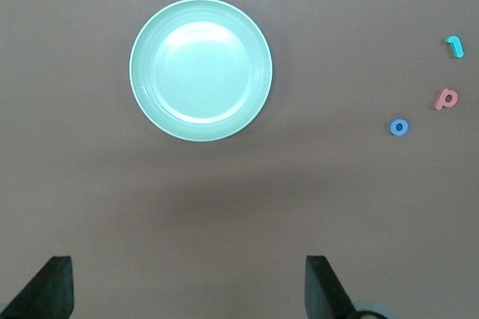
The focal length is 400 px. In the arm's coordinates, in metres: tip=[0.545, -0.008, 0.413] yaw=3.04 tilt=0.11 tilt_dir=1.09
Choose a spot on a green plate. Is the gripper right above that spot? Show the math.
Green plate: at (202, 67)
Where the gripper would land: (219, 103)
Error right in the picture ≈ -0.024 m
Error up in the picture ≈ 0.052 m
Picture right, in the arm's axes = (cos(yaw), sin(yaw)) = (cos(3.04), sin(3.04)) = (-0.995, 0.101)
Picture up, in the arm's axes = (-sin(yaw), cos(yaw)) = (-0.101, -0.995)
Move = error right · picture right + error up · picture up = -0.024 · (-0.995, 0.101) + 0.052 · (-0.101, -0.995) = (0.019, -0.054) m
Target = tip + move = (0.545, -0.008) + (0.019, -0.054) = (0.564, -0.062) m
Distance to move = √(0.019² + (-0.054)²) = 0.057 m
Lined up (within 0.02 m)? 0.057 ≥ 0.02, so no
